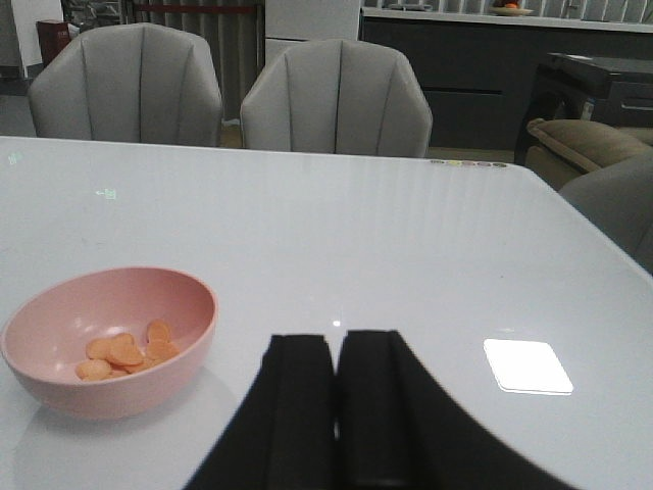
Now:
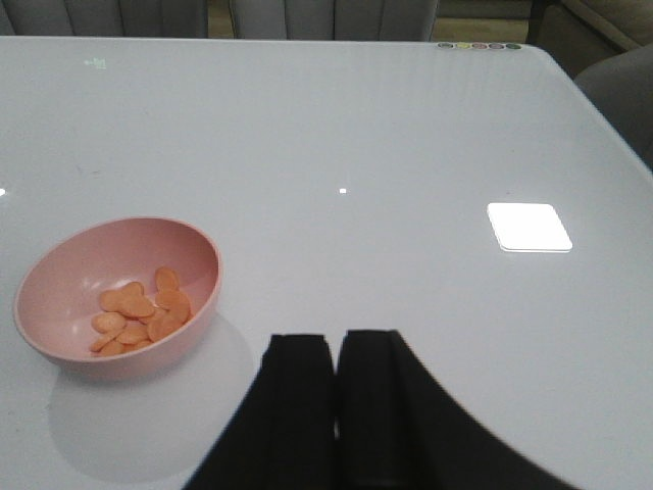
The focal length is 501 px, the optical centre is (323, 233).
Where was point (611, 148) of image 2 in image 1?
[599, 246]
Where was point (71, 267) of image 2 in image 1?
[65, 308]
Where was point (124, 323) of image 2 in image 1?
[110, 370]
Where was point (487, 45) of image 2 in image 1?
[475, 163]
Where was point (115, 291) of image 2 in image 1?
[105, 340]
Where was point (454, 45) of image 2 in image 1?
[445, 162]
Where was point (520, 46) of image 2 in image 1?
[506, 165]
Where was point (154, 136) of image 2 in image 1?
[160, 218]
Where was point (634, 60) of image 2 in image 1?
[612, 174]
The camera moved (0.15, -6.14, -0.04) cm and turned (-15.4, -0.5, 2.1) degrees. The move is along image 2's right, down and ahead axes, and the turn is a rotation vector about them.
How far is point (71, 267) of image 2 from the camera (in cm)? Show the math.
In image 1: (65, 308)
Lens distortion: small
Without the rotation = (65, 308) rotated by (15.4, 0.5, -2.1) degrees = (73, 182)
Shift in y = 182 − 267 = -85 px
Pixels from centre = 182 − 233 = -51 px
Depth = (focal length × move down − pixels from centre × move ahead) / shift = (501 × (-6.14) − (-51) × (-0.04)) / (-85) = (-3076.14 − 2.04) / (-85) = -3078.18 / (-85) = 36.2 cm
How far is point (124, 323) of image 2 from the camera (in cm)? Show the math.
In image 1: (110, 370)
Lens distortion: small
Without the rotation = (110, 370) rotated by (15.4, 0.5, -2.1) degrees = (126, 239)
Shift in y = 239 − 323 = -84 px
Pixels from centre = 239 − 233 = 6 px
Depth = (focal length × move down − pixels from centre × move ahead) / shift = (501 × (-6.14) − 6 × (-0.04)) / (-84) = (-3076.14 − (-0.24)) / (-84) = -3075.9 / (-84) = 36.6 cm
